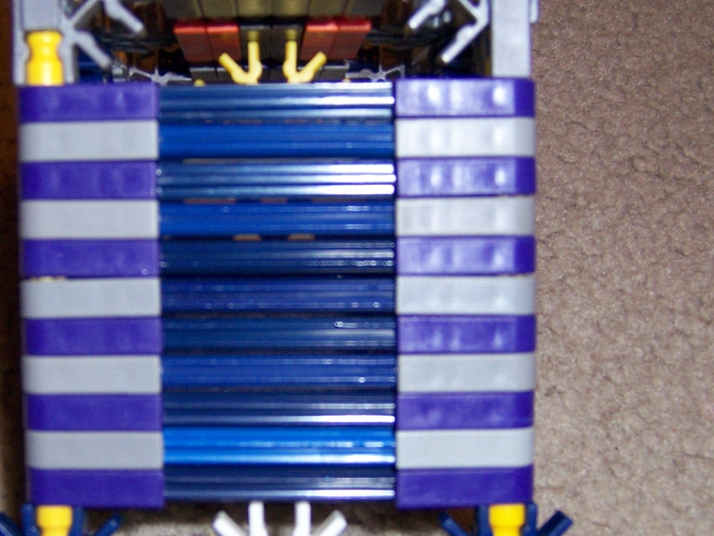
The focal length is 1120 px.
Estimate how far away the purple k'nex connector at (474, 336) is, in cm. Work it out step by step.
Endpoints: (396, 334), (534, 333)
Actual size ≈ 2.3 cm
Size in the image = √((534 − 396)² + (334 − 333)²) = 138 px
Depth = focal length × actual size ÷ size in the image = 1120 × 2.3 ÷ 138 = 18.7 cm
